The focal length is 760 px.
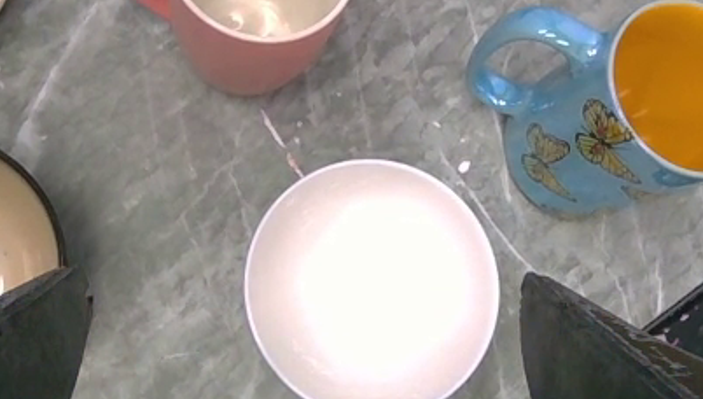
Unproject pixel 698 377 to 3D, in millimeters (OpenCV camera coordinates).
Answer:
(42, 22, 93)

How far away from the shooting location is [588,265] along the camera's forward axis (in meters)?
0.440

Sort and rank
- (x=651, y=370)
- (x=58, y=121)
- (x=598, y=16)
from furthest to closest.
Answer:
(x=598, y=16) > (x=58, y=121) > (x=651, y=370)

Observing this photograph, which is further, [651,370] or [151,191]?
[151,191]

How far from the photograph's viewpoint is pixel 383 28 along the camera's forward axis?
43.8 centimetres

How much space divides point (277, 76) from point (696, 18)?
19.7 centimetres

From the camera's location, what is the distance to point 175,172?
0.393 metres

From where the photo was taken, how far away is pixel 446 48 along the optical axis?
17.52 inches

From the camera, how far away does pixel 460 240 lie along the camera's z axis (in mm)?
363

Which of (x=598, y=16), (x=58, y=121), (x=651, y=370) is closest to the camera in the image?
(x=651, y=370)

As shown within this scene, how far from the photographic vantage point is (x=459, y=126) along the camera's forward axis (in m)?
0.437

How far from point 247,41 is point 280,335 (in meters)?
0.129

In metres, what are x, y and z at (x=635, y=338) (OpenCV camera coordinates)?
(0.040, 0.020, 0.107)

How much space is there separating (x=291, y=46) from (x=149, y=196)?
0.399 feet

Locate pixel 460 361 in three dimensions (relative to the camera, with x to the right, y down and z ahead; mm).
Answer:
(50, 74, 347)

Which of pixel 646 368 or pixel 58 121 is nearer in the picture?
pixel 646 368

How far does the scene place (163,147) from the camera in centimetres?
39.4

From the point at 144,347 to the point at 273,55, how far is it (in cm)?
16.0

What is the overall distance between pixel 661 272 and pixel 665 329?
1.33 inches

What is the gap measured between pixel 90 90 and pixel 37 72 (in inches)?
1.09

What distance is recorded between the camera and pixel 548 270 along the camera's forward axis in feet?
1.420

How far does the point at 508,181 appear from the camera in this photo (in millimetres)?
438

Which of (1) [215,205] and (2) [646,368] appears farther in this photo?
(1) [215,205]
